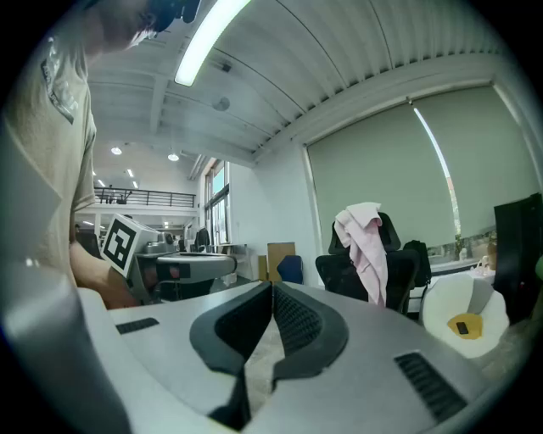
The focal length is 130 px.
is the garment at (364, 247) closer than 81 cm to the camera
Yes.
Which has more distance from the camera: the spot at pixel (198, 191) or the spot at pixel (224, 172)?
The spot at pixel (198, 191).
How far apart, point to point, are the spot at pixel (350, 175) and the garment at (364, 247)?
About 155 cm.
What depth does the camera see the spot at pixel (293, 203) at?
About 203 cm.
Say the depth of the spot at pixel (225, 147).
About 225 cm.
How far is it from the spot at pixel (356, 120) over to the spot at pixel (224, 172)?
About 459 cm.
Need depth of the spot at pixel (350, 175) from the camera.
About 158 cm.
